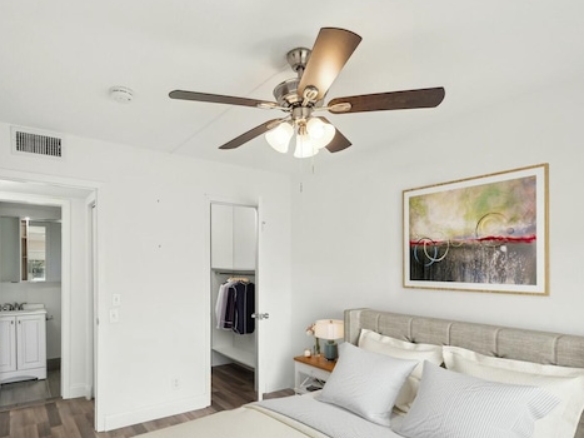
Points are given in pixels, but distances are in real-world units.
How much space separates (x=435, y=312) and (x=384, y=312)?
42cm

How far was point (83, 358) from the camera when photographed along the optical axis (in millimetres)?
4167

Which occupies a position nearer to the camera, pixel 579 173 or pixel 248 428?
pixel 248 428

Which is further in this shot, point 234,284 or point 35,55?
point 234,284

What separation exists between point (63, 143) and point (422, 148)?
9.37 ft

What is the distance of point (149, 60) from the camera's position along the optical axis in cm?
214

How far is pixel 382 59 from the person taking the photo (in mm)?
2223

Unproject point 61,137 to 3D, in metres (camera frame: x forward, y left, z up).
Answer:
(3.21, 1.85, 0.66)

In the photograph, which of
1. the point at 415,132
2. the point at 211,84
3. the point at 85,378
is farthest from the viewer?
the point at 85,378

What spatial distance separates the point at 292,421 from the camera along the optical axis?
229 cm

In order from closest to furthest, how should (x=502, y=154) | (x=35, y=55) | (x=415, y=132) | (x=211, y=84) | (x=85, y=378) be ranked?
(x=35, y=55), (x=211, y=84), (x=502, y=154), (x=415, y=132), (x=85, y=378)

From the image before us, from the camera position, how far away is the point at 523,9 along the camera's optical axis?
1871 millimetres

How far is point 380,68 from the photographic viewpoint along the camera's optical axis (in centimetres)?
231

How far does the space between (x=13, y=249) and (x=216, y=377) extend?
305 centimetres

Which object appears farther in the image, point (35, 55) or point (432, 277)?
point (432, 277)

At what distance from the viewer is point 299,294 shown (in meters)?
4.54

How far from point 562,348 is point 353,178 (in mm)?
2112

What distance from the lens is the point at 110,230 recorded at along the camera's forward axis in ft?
11.3

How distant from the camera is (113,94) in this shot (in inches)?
97.5

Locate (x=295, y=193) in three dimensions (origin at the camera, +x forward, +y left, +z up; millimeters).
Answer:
(4709, -29, 284)

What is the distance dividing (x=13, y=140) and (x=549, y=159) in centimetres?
366

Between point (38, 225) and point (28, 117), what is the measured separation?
2902 mm

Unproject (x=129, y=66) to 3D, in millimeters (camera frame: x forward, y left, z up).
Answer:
(2200, 881, 820)
